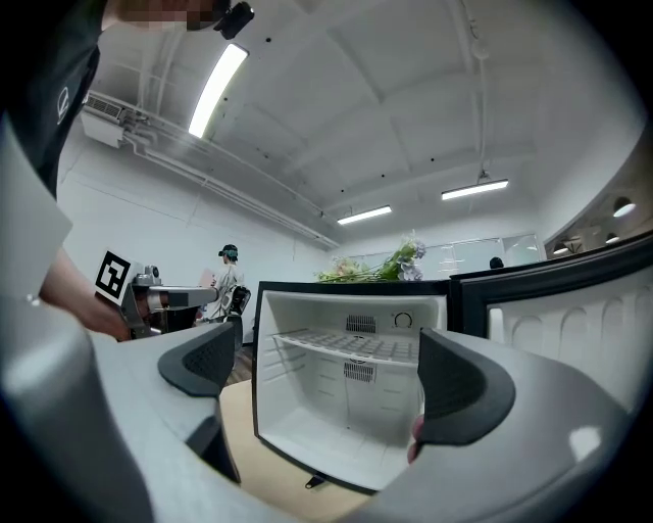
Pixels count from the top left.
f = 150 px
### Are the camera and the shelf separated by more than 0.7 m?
no

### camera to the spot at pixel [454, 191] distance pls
2.14 m, roughly.

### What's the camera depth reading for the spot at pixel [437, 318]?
Close to 0.20 m.

